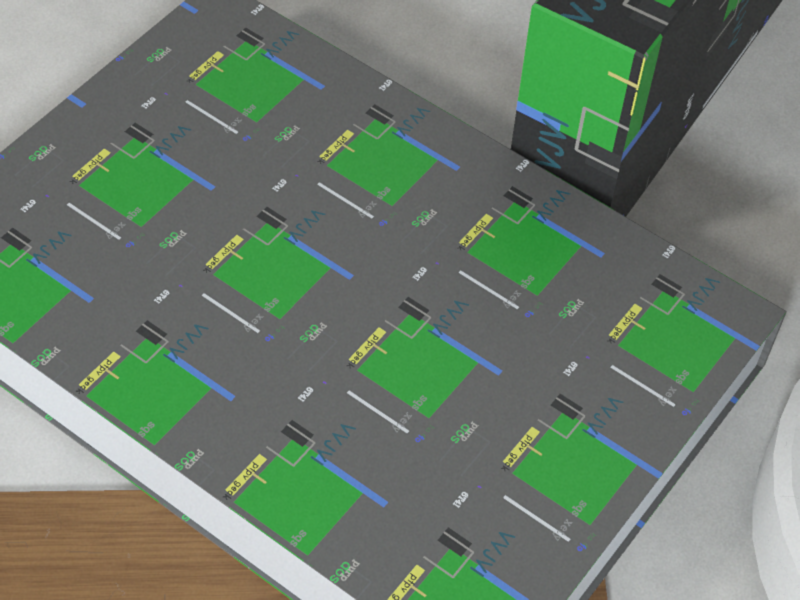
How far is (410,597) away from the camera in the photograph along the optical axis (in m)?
0.42

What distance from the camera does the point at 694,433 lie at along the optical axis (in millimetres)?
471

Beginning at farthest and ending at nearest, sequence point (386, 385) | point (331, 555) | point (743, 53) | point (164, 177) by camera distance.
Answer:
point (743, 53) > point (164, 177) > point (386, 385) > point (331, 555)

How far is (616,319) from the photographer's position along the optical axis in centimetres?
47.6

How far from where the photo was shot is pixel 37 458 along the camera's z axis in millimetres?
477

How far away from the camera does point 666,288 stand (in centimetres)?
48.3

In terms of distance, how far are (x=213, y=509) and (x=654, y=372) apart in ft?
0.43

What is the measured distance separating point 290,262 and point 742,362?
0.14 m

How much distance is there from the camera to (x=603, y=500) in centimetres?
44.1

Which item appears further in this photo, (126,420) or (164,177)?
(164,177)

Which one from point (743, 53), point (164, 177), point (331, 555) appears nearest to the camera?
point (331, 555)

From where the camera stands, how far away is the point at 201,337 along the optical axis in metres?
0.47

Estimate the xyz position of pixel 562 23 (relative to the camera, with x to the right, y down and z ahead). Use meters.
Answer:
(0.046, -0.079, 0.464)

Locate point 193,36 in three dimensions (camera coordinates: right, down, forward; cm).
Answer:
(-6.8, -8.6, 53.4)

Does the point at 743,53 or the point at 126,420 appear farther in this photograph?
the point at 743,53

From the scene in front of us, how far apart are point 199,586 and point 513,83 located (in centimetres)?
21.7

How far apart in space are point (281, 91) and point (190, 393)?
0.381 feet

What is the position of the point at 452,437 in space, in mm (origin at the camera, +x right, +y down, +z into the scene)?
(14, 38, 450)

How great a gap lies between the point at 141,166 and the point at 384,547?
14.9 cm

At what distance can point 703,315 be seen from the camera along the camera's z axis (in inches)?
18.81

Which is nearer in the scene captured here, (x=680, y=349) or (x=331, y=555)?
(x=331, y=555)

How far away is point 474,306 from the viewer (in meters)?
0.48

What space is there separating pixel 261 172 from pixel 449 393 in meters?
0.10
